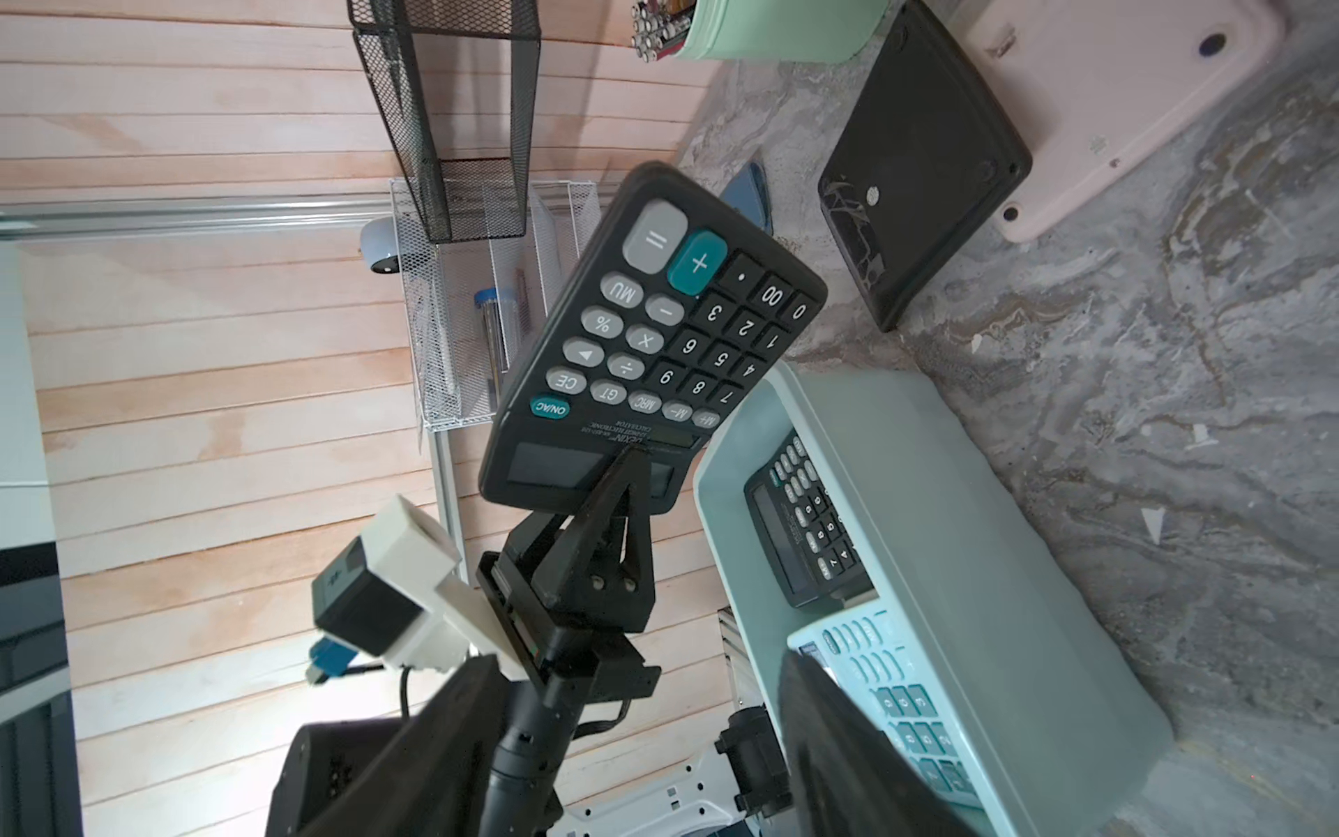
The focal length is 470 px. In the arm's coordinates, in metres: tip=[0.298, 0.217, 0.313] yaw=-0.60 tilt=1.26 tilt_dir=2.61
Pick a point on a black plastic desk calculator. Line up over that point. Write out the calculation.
Black plastic desk calculator: pixel (652, 333)
Where the gripper would land: right of the picture
Error right in the picture ≈ -0.113 m
Error up in the picture ≈ 0.023 m
Picture right, in the arm's axes = (cos(yaw), sin(yaw)) = (cos(-0.60), sin(-0.60)) = (0.825, -0.565)
Picture up, in the arm's axes = (-sin(yaw), cos(yaw)) = (0.565, 0.825)
Move = error right × picture right + error up × picture up = -0.113 × (0.825, -0.565) + 0.023 × (0.565, 0.825) = (-0.080, 0.083) m
Target = tip + move = (0.298, 0.217) + (-0.080, 0.083) = (0.218, 0.300) m
Distance to move = √((-0.080)² + 0.083²) = 0.115 m
Lined up to begin with (within 0.02 m)? 0.115 ≥ 0.02, so no
